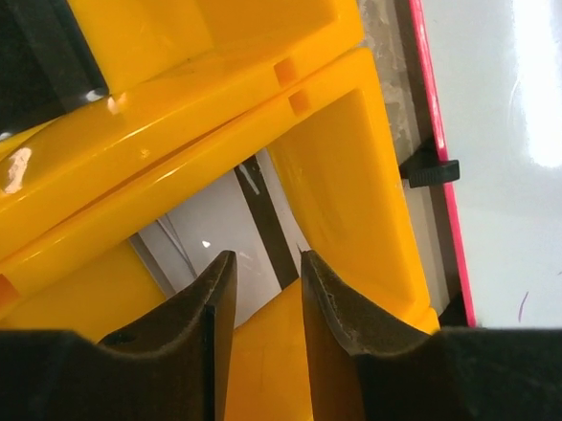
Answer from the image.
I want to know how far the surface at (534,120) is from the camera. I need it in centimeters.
25.1 cm
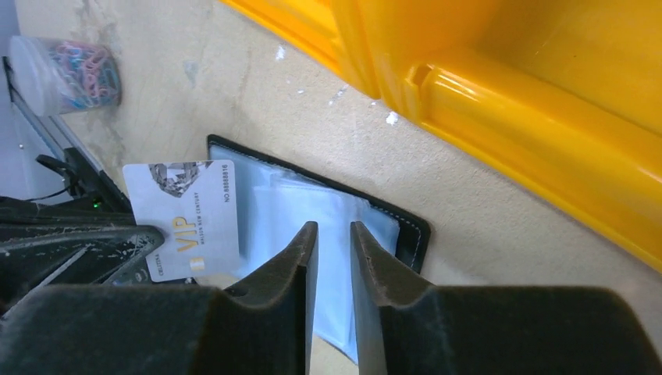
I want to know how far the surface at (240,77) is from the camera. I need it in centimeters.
19.6 cm
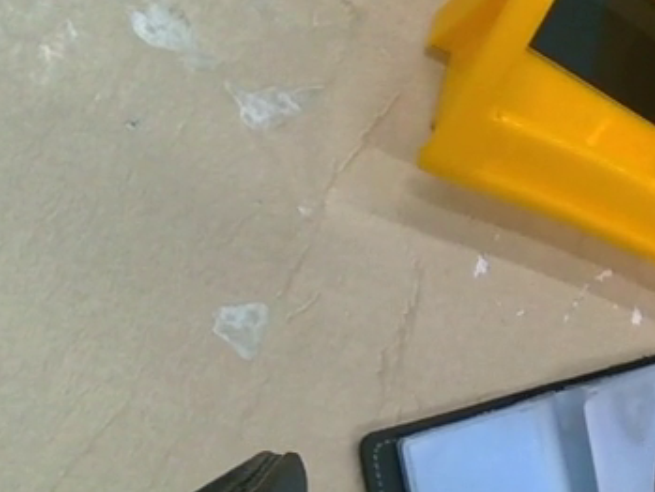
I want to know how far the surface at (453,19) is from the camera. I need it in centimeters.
26.6 cm
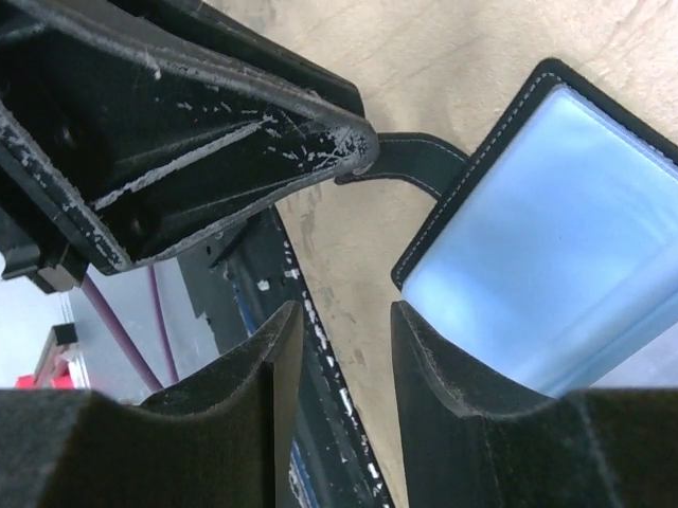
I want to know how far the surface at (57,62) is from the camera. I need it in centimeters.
10.4 cm
